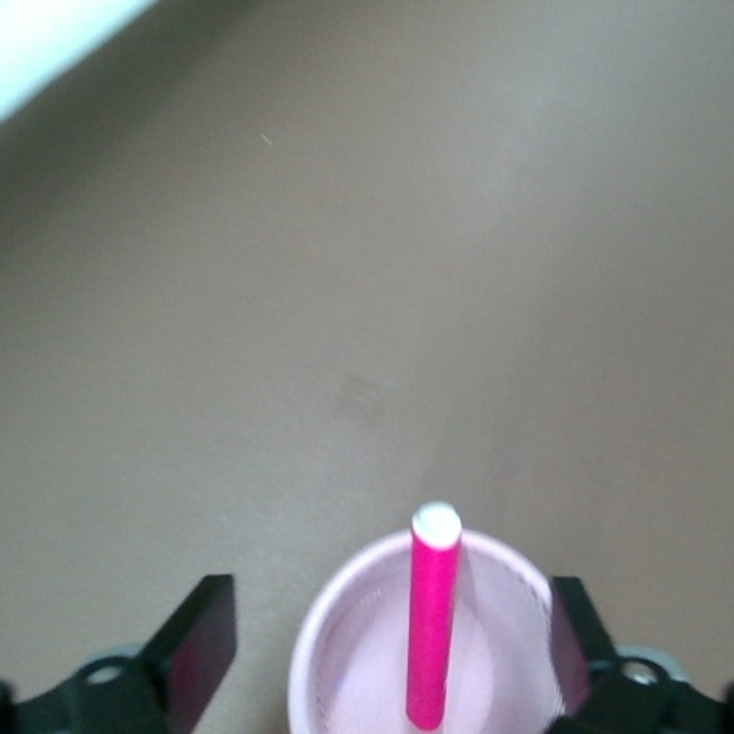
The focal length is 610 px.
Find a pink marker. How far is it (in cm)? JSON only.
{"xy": [431, 617], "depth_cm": 18.2}
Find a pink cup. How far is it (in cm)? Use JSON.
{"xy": [311, 658], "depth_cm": 19.8}
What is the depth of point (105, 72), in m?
0.37
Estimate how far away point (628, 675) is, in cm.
10.6
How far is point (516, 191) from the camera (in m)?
0.38
